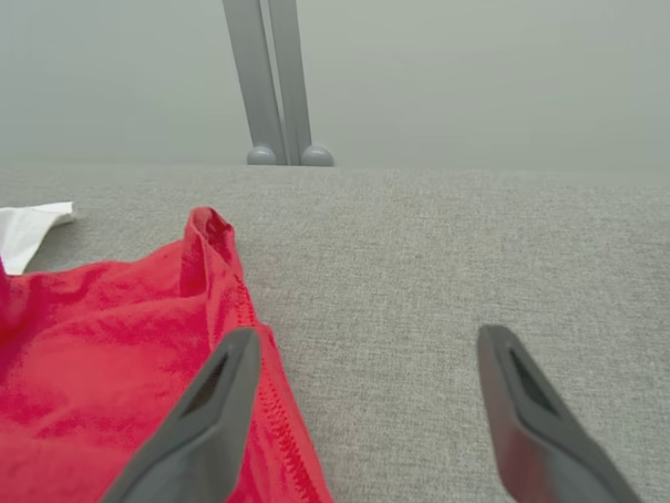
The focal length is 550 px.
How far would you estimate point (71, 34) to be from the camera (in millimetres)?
658

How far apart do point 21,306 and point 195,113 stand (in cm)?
50.1

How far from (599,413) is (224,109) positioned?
0.589 m

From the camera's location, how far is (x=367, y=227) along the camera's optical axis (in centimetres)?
30.2

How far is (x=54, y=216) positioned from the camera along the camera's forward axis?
0.286m

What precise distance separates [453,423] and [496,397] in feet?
0.356

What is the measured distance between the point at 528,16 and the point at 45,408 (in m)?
0.558

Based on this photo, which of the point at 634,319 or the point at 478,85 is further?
the point at 478,85

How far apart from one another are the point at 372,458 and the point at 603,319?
120mm

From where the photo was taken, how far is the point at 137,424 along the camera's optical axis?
18.3cm

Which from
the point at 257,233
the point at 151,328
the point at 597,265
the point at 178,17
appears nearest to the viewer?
the point at 151,328

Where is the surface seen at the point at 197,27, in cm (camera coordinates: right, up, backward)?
(-15.2, 24.8, -62.9)

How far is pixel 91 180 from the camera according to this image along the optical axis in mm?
376

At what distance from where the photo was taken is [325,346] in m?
0.225

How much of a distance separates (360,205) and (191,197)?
106 mm

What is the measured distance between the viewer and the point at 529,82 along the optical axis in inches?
23.62

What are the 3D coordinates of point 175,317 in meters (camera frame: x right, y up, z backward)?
(-0.062, -0.026, -0.213)

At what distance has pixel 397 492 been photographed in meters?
0.171

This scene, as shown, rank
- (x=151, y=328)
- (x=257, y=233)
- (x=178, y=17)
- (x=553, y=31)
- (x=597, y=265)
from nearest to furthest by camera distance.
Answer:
1. (x=151, y=328)
2. (x=597, y=265)
3. (x=257, y=233)
4. (x=553, y=31)
5. (x=178, y=17)

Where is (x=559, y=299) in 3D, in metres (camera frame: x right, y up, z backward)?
(0.101, -0.022, -0.242)

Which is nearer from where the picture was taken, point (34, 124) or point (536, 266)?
point (536, 266)

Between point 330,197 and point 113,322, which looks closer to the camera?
point 113,322

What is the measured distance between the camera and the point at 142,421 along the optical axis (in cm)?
18.4
